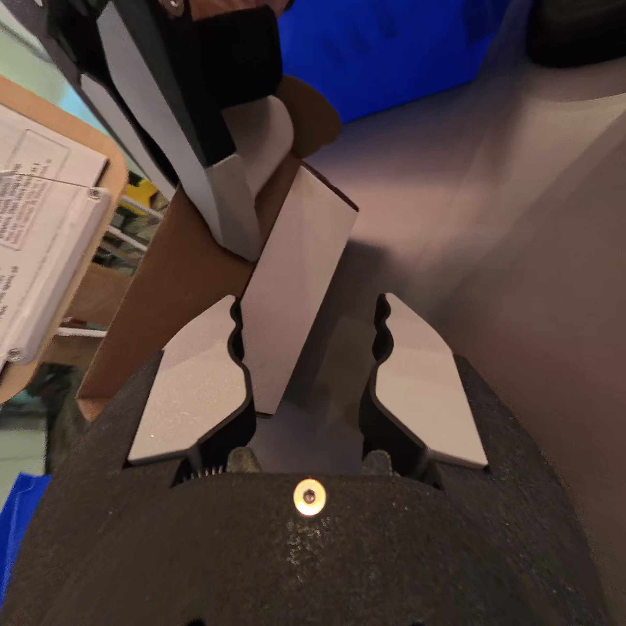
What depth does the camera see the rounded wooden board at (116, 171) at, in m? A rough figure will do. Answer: 0.32 m, roughly.
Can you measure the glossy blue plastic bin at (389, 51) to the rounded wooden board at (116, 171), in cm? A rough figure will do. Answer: About 32 cm, straight-line.
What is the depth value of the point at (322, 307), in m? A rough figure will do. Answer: Roughly 0.21 m from the viewpoint.
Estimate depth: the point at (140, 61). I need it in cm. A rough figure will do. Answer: The point at (140, 61) sits about 7 cm away.
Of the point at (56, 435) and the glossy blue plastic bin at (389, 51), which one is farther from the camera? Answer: My answer is the point at (56, 435).
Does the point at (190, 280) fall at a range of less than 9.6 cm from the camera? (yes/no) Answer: No
